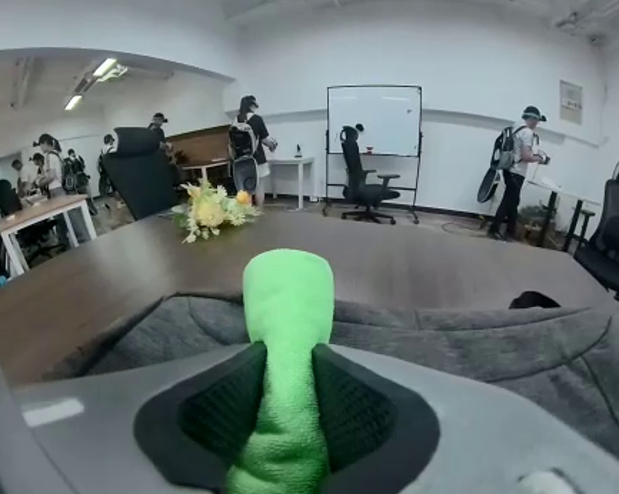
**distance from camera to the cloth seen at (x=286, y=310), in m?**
0.108 m.

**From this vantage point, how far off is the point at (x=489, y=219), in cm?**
Maybe 266.0 cm.

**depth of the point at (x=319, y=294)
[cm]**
Estimated at 11.7 cm.

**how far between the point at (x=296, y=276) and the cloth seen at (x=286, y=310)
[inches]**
approx 0.8 in

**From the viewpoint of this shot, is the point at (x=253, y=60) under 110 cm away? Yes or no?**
No.

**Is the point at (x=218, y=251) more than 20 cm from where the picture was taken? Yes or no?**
Yes.

